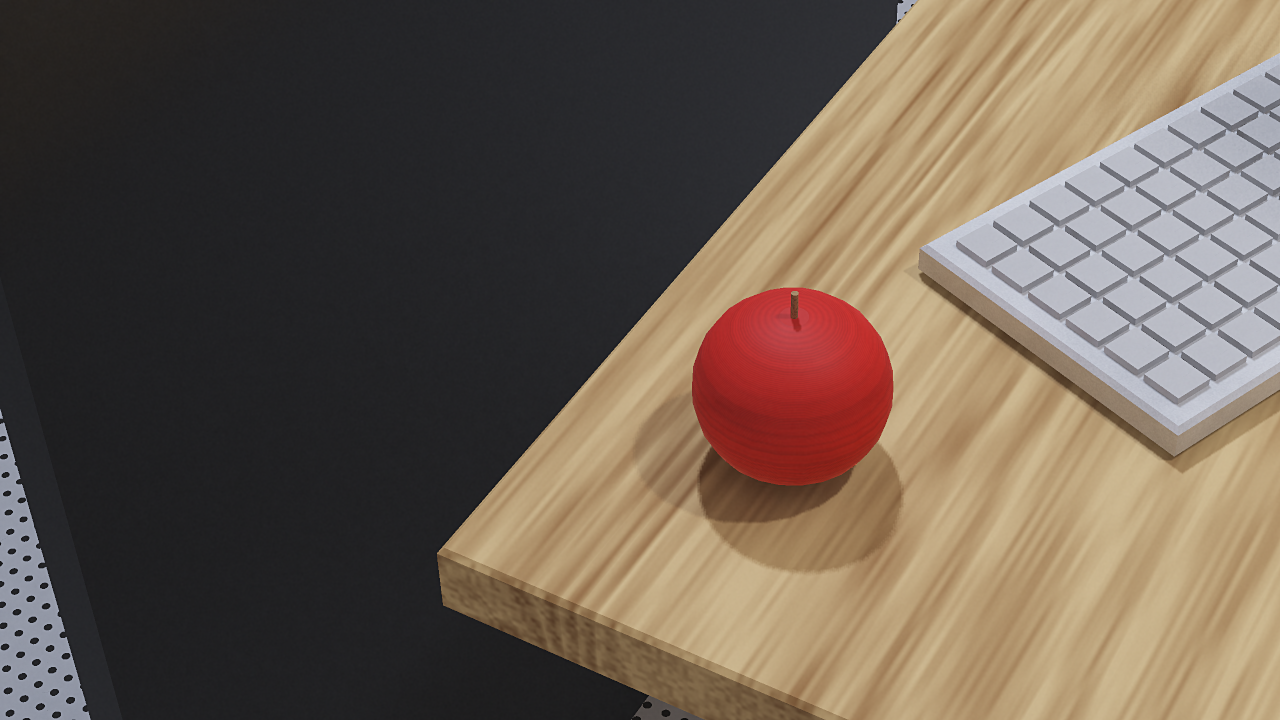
the depth at point <1175, 74>? Tell me briefly.
Measured from the camera, point <1175, 74> is 96.4 cm away.
Tell me how far into the scene point <987, 302> sits, measured from the camera. Tell me briefly.
The scene depth at point <987, 302> is 84.5 cm.
Does point <768, 397> fall at a range of less than 60 cm from the camera?
no
Can you tell me whether point <106, 718> or point <1139, 343> is closer to the camera? Answer in a sentence.
In the comparison between point <106, 718> and point <1139, 343>, the closer to the camera is point <1139, 343>.
